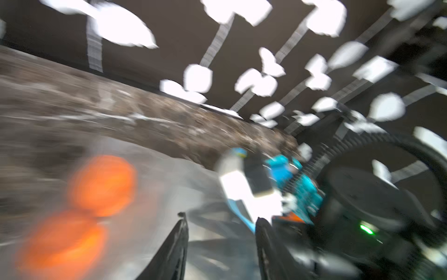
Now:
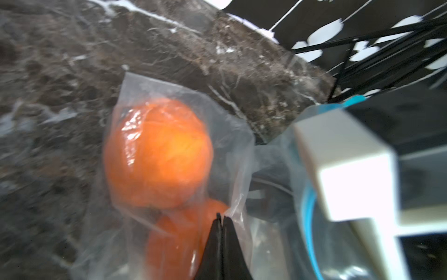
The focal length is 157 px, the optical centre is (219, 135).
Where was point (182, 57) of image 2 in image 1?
[168, 140]
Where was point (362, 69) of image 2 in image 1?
[311, 130]
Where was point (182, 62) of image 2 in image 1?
[168, 143]
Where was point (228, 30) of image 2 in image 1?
[201, 118]
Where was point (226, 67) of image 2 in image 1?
[197, 142]
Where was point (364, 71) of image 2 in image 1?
[313, 132]
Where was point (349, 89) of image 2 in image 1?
[304, 143]
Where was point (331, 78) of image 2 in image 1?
[290, 138]
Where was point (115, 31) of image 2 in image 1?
[133, 132]
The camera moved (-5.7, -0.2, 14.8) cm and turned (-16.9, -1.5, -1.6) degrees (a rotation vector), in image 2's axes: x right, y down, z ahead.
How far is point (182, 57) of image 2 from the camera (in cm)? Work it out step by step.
Match in image 1: (168, 140)
Lens distortion: small, but non-square pixels can throw off triangulation
Depth by eye ≈ 21.6 cm
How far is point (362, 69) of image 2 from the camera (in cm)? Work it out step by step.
Match in image 1: (311, 130)
Lens distortion: small
Without the rotation = (311, 130) rotated by (16.9, 1.5, 1.6) degrees = (323, 84)
Shift in x = 323 - 362 = -39 px
Pixels from centre = 323 - 219 = 104 px
Depth = (focal length * move right - pixels from centre * move ahead) / shift = (157 * (-5.7) - 104 * 14.8) / (-39) = (-894.9 - 1539.2) / (-39) = -2434.1 / (-39) = 62.4 cm
